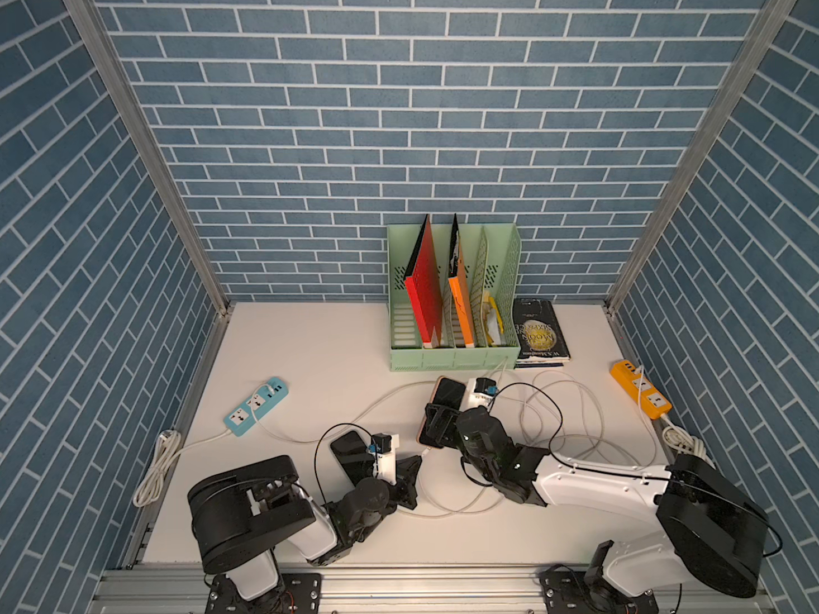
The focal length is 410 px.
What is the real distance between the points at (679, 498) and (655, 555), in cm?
13.2
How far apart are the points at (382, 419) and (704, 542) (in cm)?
67.7
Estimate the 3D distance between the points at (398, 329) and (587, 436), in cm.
55.3
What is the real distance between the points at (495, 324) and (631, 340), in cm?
42.7
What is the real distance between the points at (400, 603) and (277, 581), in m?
0.25
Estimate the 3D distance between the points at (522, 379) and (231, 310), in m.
0.86
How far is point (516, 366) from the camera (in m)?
1.08
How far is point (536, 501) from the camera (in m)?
0.62
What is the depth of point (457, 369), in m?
1.07
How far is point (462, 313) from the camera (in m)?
0.93
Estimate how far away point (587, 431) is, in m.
0.97
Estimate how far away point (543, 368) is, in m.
1.08
